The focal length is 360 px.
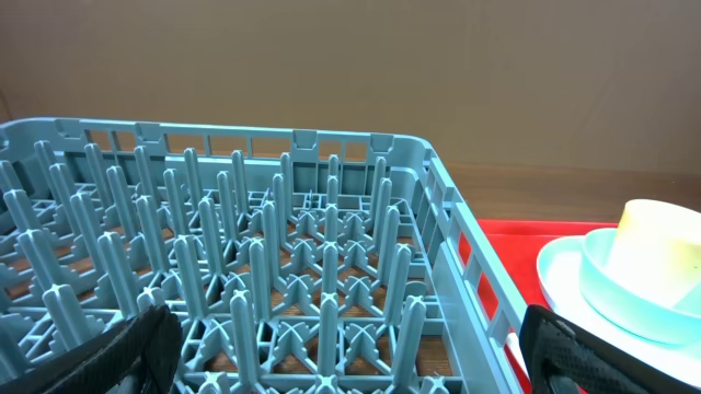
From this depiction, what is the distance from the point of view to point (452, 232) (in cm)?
30.7

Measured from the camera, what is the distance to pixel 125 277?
10.26 inches

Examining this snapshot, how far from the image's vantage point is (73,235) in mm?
359

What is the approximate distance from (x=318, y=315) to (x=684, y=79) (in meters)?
0.674

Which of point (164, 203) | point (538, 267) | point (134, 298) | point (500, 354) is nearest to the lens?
point (500, 354)

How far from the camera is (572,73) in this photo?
0.552 meters

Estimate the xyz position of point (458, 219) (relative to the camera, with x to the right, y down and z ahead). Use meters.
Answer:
(0.087, 0.018, 0.291)

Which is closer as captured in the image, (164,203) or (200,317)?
(200,317)

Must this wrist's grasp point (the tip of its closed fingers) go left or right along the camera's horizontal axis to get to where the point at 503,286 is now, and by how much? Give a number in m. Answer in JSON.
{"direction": "right", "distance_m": 0.093}

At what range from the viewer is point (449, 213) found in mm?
326

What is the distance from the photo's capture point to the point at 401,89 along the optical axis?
22.09 inches

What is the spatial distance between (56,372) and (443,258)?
0.946 feet

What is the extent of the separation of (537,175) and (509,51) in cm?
20.8

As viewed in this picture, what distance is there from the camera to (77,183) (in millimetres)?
456

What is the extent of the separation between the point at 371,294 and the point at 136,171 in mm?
346

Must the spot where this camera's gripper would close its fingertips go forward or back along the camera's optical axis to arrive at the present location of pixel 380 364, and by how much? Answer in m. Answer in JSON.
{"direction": "forward", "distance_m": 0.163}

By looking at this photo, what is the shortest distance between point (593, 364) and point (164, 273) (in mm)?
338

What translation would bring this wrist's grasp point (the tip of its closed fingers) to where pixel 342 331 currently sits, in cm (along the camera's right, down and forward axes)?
(-0.6, 7.2, 18.6)

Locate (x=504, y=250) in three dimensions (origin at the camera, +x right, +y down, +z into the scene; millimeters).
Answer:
(176, 60, 407)

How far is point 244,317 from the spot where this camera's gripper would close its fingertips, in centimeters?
13.7

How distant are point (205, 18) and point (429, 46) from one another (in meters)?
0.330

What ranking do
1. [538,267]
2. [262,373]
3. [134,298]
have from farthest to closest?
[538,267] > [134,298] > [262,373]

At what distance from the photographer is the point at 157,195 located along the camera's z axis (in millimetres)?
428

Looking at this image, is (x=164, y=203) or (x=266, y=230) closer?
(x=266, y=230)

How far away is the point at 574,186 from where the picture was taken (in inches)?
22.40

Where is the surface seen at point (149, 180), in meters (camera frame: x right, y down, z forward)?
(-0.237, -0.021, 0.416)

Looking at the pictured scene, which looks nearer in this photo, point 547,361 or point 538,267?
point 547,361
